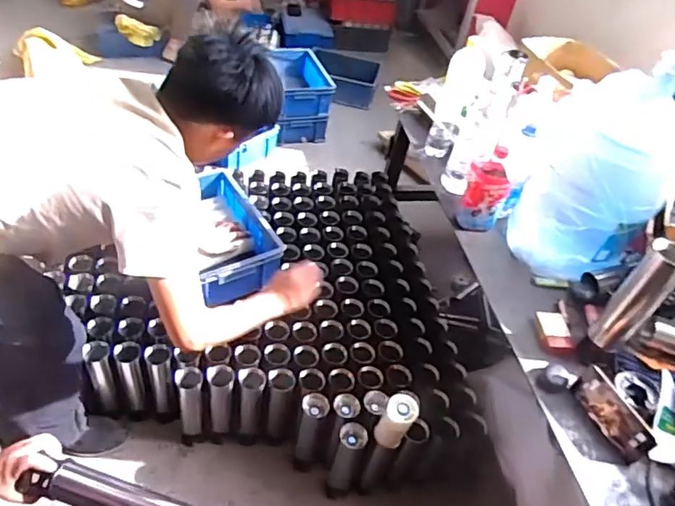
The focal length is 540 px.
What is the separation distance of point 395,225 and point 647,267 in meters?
0.98

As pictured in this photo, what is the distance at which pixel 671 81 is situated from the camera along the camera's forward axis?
1.10m

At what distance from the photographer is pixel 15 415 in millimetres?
1184

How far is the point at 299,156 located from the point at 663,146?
1739 mm

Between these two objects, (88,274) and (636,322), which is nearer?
(636,322)

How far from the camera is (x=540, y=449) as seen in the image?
1307 millimetres

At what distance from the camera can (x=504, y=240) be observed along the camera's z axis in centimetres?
139.6

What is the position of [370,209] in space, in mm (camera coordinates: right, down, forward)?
(115, -154, 1920)

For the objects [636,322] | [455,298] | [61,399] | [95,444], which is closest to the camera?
[636,322]

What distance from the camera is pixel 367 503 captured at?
151.4cm

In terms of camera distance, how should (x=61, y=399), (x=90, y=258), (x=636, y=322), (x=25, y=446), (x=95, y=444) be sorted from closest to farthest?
(x=25, y=446) < (x=636, y=322) < (x=61, y=399) < (x=95, y=444) < (x=90, y=258)

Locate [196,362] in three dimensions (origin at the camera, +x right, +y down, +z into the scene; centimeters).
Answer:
(-36.4, 28.4, 138.9)

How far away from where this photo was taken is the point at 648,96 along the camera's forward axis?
1.12 m

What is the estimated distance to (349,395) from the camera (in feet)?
4.50

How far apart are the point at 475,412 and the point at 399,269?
0.49 metres

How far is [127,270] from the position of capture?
2.919 feet

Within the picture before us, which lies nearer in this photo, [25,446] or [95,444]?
[25,446]

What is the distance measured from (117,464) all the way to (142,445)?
0.08m

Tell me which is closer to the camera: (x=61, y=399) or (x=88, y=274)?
(x=61, y=399)

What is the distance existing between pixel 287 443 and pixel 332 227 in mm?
696

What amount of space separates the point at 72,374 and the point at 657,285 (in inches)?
50.58

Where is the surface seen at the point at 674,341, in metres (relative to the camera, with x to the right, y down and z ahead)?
(0.665, 0.174, 1.111)

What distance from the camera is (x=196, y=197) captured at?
0.97 m
